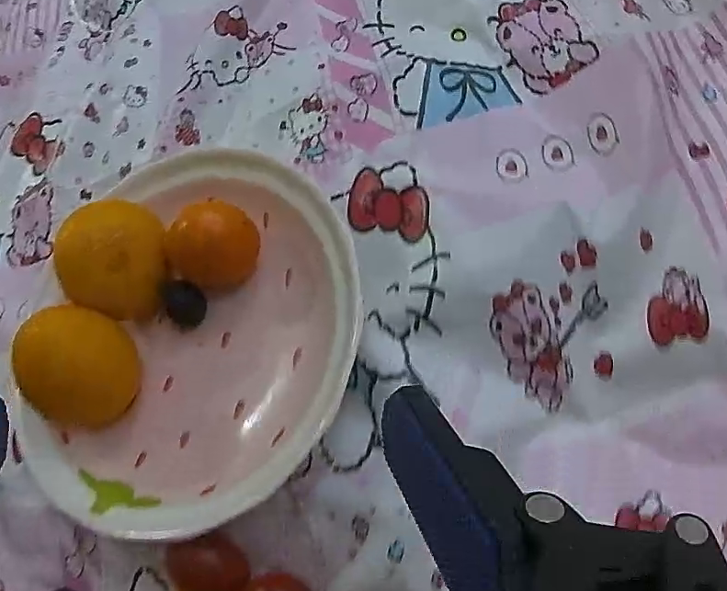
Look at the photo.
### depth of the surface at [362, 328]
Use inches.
Close to 9.3 in.

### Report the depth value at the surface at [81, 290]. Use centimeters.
The camera is 24.9 cm from the surface at [81, 290].

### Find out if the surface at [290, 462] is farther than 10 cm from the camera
yes

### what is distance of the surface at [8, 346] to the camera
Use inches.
11.3 in.

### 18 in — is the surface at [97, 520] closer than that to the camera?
yes

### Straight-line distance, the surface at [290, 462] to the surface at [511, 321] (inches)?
Close to 4.0 in.

